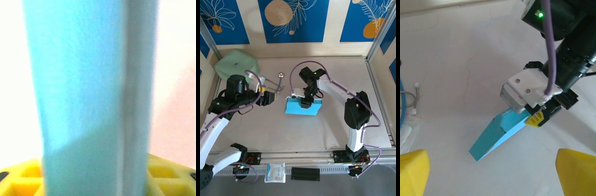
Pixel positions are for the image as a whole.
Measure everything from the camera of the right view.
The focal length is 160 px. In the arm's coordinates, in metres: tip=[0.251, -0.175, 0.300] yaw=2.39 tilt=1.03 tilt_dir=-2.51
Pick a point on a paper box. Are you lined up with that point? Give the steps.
Paper box: at (493, 137)
Going straight down, the gripper lands at: (452, 186)
Error right in the picture ≈ 0.045 m
Error up in the picture ≈ 0.060 m
Picture right, in the arm's axes = (cos(yaw), sin(yaw)) = (cos(2.39), sin(2.39)) = (-0.731, 0.683)
Picture up, in the arm's axes = (-sin(yaw), cos(yaw)) = (-0.683, -0.731)
Move = error right × picture right + error up × picture up = 0.045 × (-0.731, 0.683) + 0.060 × (-0.683, -0.731) = (-0.074, -0.013) m
Target = tip + move = (0.251, -0.175) + (-0.074, -0.013) = (0.177, -0.188) m
Length of the move = √((-0.074)² + (-0.013)²) = 0.075 m
Lined up (within 0.02 m)? 0.075 ≥ 0.02, so no
